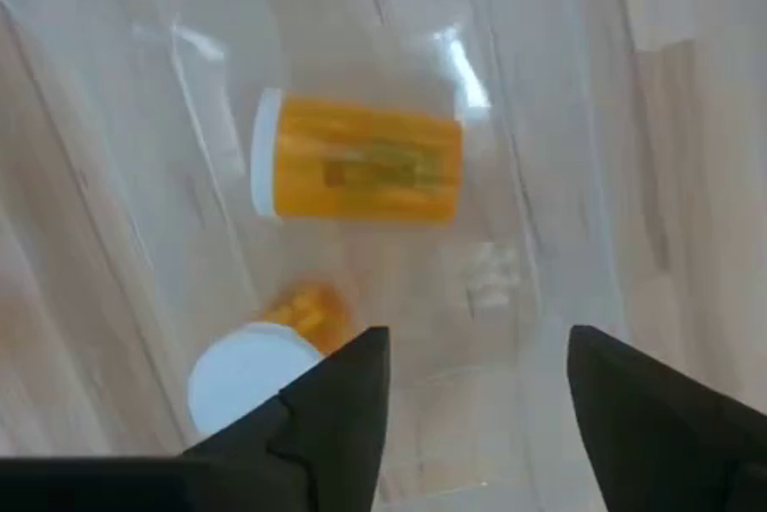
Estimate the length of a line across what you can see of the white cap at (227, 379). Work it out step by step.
Physical span ≈ 4.1 cm
Edges: (190, 405), (297, 334)
Apparent span = √((297 − 190)² + (405 − 334)²) = 128 px
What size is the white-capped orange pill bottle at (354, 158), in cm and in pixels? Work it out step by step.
Physical span ≈ 6.9 cm
Edges: (250, 151), (461, 167)
Apparent span = √((461 − 250)² + (167 − 151)²) = 212 px
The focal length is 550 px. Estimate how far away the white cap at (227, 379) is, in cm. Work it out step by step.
Distance from the camera = focal length × physical span ÷ apparent span = 550 × 4.1 ÷ 128 = 17.6 cm
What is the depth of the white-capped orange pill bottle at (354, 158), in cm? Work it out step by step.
Distance from the camera = focal length × physical span ÷ apparent span = 550 × 6.9 ÷ 212 = 17.9 cm
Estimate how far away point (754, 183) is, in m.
0.225
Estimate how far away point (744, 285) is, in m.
0.235
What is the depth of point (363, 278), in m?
0.232
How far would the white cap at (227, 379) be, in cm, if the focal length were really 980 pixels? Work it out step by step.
Distance from the camera = focal length × physical span ÷ apparent span = 980 × 4.1 ÷ 128 = 31.4 cm
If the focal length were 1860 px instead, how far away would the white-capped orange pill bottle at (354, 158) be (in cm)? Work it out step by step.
Distance from the camera = focal length × physical span ÷ apparent span = 1860 × 6.9 ÷ 212 = 60.5 cm
